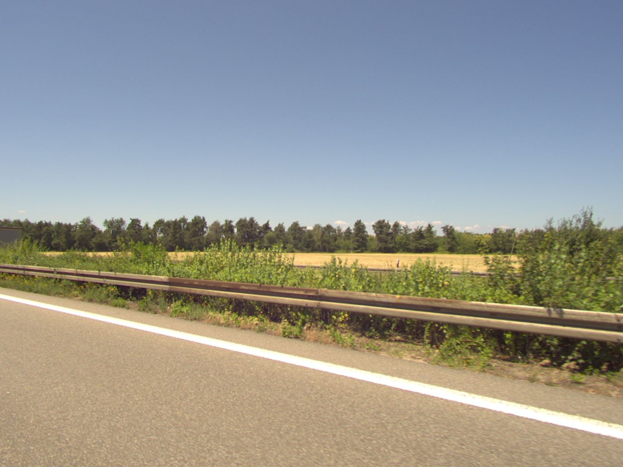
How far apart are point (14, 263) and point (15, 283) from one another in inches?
37.0

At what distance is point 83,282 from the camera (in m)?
11.8

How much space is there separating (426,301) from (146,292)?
759 centimetres

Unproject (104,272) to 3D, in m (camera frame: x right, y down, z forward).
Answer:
(-5.47, 1.00, 11.05)

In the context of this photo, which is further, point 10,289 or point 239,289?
point 10,289

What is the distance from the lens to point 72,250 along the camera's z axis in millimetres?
14818

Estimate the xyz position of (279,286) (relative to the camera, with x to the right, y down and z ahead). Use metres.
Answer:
(-0.56, 0.88, 7.37)

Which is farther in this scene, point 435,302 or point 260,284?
point 260,284

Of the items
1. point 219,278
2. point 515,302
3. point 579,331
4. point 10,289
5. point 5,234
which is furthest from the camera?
point 5,234

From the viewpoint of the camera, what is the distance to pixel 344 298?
675 centimetres

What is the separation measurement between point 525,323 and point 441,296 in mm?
1070

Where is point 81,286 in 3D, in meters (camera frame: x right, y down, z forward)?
(-6.90, 1.53, 12.46)

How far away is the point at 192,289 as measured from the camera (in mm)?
8821

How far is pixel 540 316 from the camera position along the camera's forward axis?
525 cm

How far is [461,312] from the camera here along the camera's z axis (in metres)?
5.76

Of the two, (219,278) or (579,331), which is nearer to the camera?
(579,331)

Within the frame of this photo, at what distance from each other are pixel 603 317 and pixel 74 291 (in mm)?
11641

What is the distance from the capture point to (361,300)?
661 centimetres

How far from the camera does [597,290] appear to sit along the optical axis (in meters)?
5.53

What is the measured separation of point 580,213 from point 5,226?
52.6 meters

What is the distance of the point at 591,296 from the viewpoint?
5752 mm

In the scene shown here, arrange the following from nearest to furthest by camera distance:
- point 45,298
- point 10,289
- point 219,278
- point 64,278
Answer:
point 219,278 < point 45,298 < point 64,278 < point 10,289

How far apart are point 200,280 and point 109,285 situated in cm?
378
